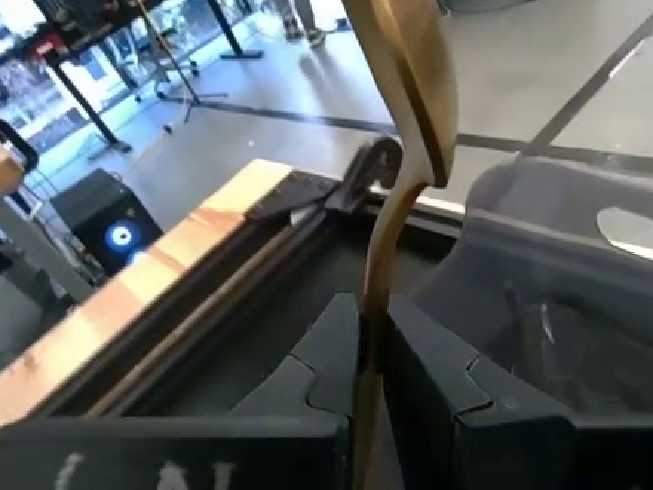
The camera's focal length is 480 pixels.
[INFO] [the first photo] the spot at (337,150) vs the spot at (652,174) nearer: the spot at (652,174)
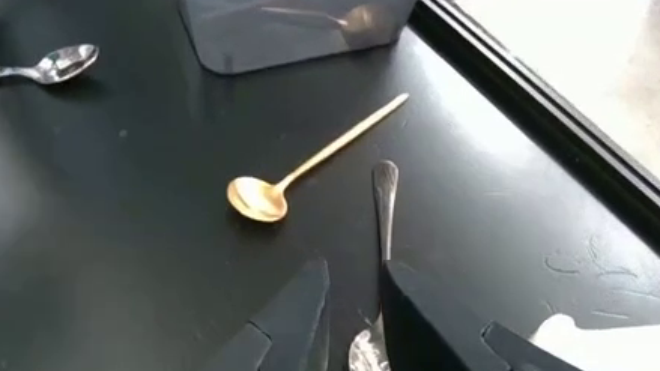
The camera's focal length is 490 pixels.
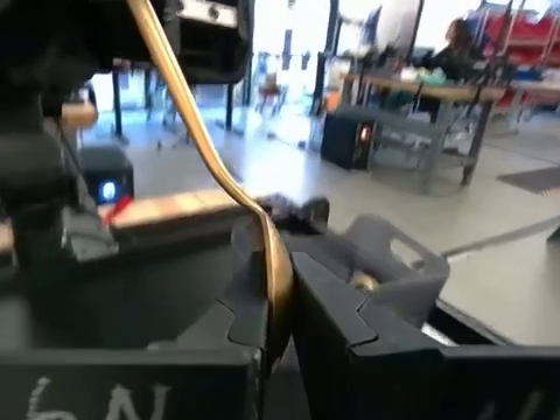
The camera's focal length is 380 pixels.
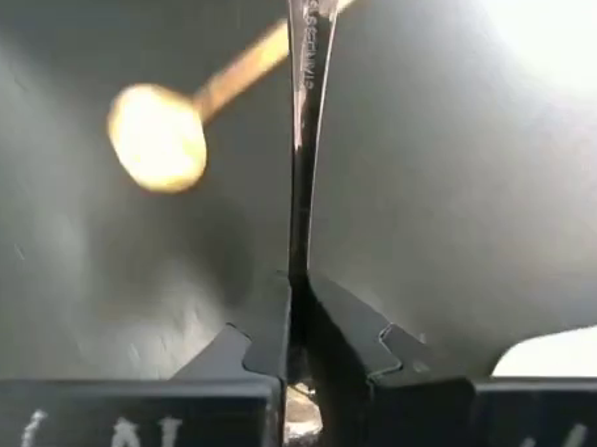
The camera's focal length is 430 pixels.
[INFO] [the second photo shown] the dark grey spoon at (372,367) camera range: 0.25 metres
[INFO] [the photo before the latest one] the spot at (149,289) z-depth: 0.43 metres
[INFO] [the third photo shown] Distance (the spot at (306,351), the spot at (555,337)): 2.08 metres
